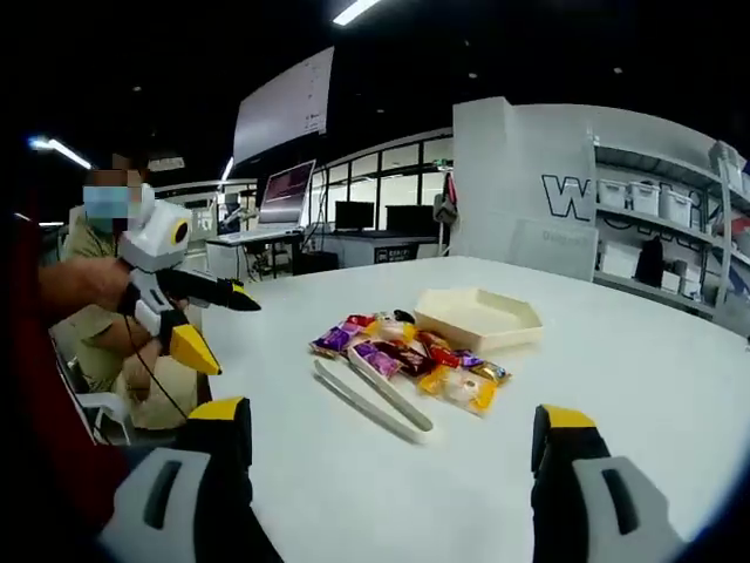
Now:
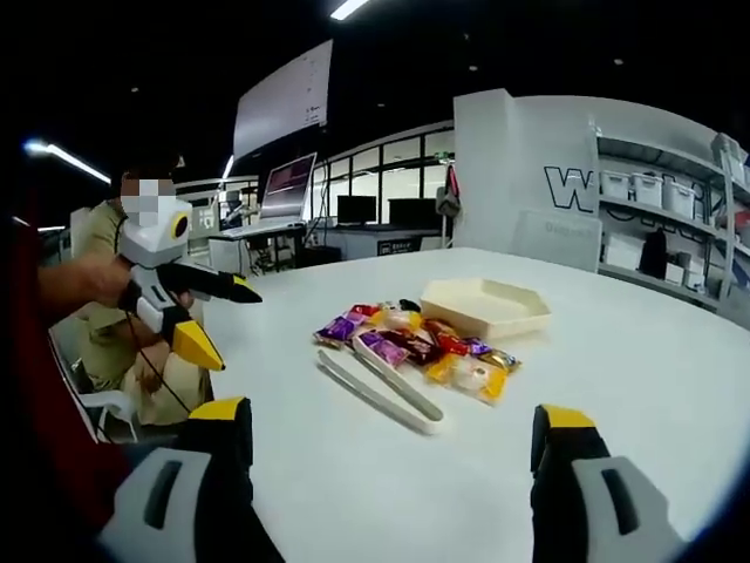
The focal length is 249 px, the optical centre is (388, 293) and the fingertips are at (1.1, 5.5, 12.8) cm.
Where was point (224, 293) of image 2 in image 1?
[223, 301]
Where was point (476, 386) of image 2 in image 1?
[466, 398]
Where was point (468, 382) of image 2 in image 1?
[458, 394]
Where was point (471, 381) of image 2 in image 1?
[461, 393]
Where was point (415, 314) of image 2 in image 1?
[409, 326]
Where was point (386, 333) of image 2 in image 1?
[380, 344]
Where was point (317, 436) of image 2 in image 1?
[312, 444]
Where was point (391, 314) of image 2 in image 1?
[386, 325]
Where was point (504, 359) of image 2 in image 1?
[494, 371]
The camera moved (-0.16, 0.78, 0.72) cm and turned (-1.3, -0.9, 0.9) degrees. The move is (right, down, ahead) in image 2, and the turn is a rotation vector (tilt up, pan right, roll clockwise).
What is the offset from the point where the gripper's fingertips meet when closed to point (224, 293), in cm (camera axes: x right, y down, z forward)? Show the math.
Same point in image 1: (223, 301)
Lens distortion: too large to triangulate
Depth ≈ 25.3 cm
Right of the camera ≈ -19.9 cm
Down from the camera ≈ 0.0 cm
From the fingertips = (right, down, depth) - fingertips = (-19.9, 0.0, 25.3) - (1.1, 5.5, 12.8) = (-21.0, -5.5, 12.5) cm
Between the fingers? no
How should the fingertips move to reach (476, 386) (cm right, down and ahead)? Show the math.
Same point in image 1: (466, 398)
Lens distortion: small
With the camera's turn undone = (466, 398) rotated by (1.3, 0.9, -0.9) degrees = (471, 391)
Shift in x = 471 - 476 = -5 px, too small to triangulate
Depth ≈ 19.7 cm
Right of the camera ≈ 7.7 cm
Down from the camera ≈ 8.1 cm
From the fingertips = (right, down, depth) - fingertips = (7.7, 8.1, 19.7) - (1.1, 5.5, 12.8) = (6.6, 2.6, 6.9) cm
Between the fingers? no
